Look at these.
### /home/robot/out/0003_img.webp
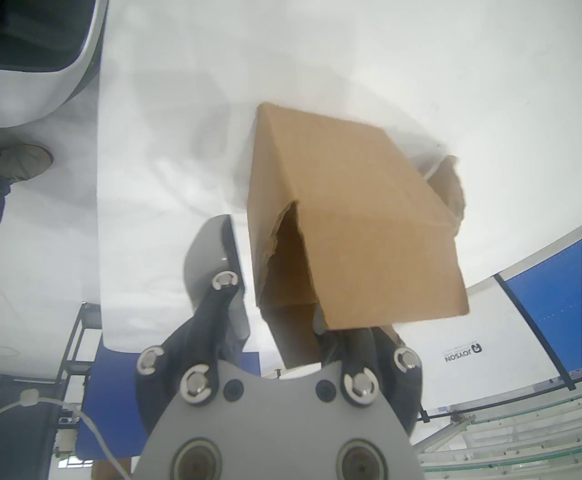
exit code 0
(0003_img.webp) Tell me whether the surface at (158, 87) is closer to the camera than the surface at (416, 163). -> Yes.
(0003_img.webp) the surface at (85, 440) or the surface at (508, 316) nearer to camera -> surface at (85, 440)
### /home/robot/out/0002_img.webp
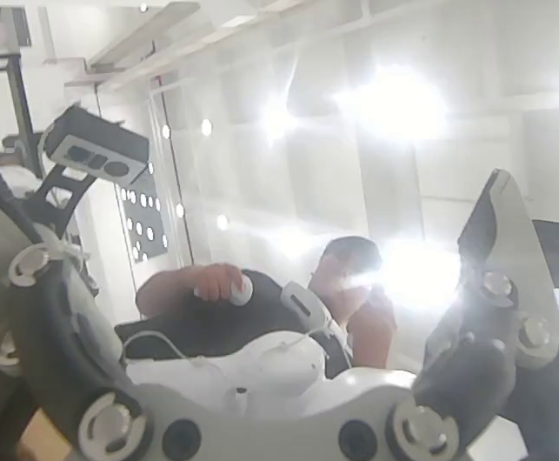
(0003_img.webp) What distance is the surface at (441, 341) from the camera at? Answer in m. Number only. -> 2.414
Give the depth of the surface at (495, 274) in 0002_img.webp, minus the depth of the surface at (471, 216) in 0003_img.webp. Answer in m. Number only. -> -0.144
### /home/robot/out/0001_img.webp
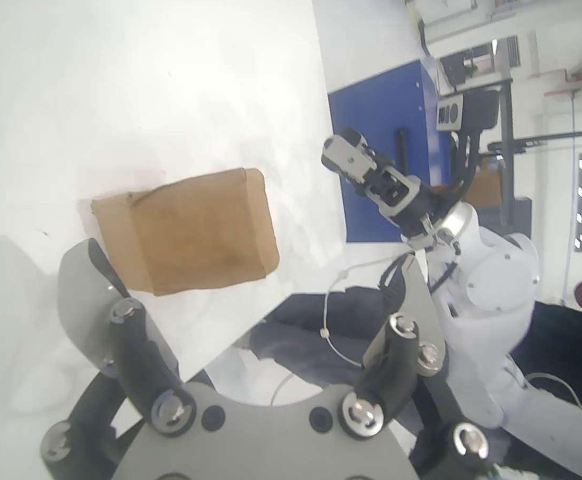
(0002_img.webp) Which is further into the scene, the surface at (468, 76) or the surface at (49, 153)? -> surface at (468, 76)
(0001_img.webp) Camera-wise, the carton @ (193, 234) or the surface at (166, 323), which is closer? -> carton @ (193, 234)
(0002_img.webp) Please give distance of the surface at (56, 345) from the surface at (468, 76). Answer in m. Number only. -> 4.737
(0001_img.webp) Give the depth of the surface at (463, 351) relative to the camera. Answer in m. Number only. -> 0.359
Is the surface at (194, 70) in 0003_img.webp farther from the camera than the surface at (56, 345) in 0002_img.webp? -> Yes.
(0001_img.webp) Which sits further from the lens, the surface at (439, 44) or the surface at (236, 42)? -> surface at (439, 44)
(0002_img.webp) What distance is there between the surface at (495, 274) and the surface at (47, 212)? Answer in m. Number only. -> 0.329
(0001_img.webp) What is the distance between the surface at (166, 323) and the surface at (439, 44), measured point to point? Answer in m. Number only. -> 6.871
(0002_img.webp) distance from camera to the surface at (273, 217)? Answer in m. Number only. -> 6.651
